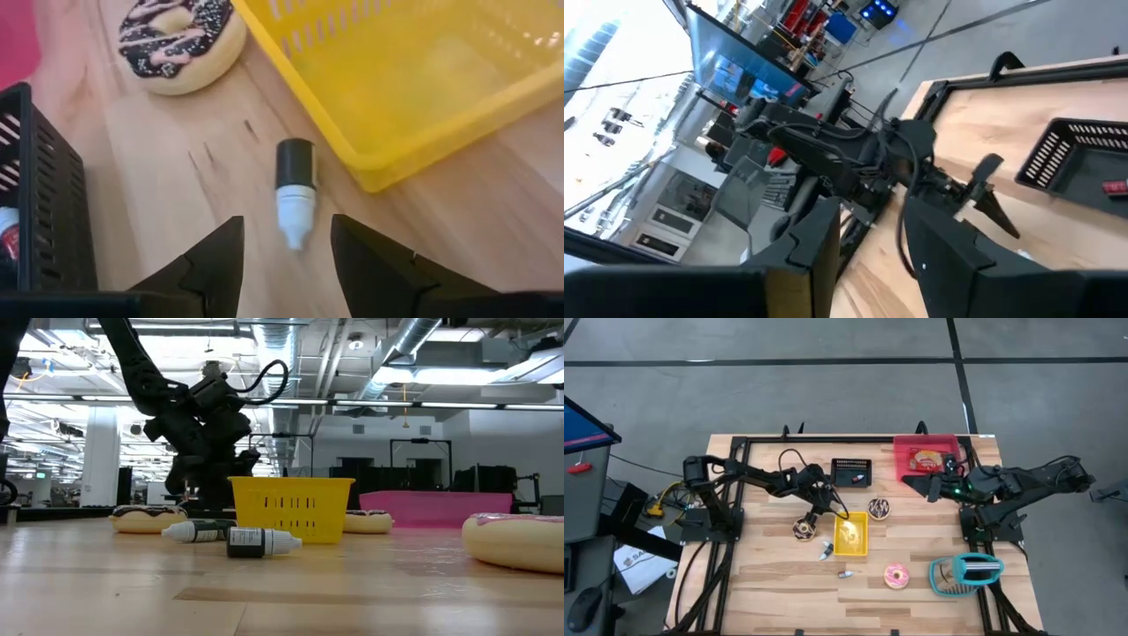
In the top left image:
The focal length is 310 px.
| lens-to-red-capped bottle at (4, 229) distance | 16 centimeters. |
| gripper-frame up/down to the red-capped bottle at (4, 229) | Down 3 centimeters. |
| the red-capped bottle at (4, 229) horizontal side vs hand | Left. |
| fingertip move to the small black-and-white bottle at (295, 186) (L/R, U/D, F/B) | Right 0 centimeters, up 1 centimeter, forward 3 centimeters. |
